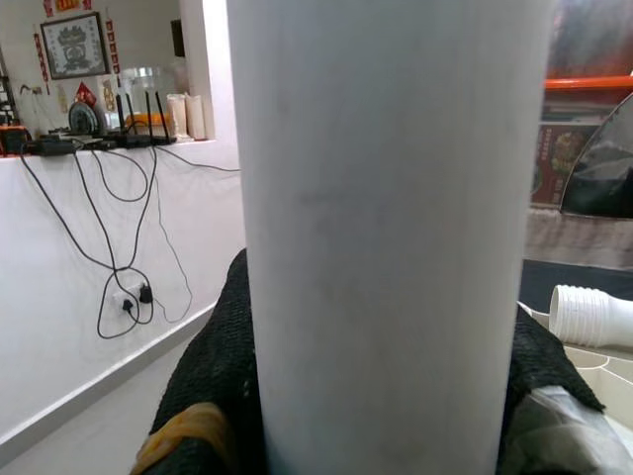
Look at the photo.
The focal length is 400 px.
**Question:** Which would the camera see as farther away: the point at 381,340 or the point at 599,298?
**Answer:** point at 599,298

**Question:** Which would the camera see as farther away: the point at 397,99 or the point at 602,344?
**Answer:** point at 602,344

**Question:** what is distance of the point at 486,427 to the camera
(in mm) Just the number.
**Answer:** 61

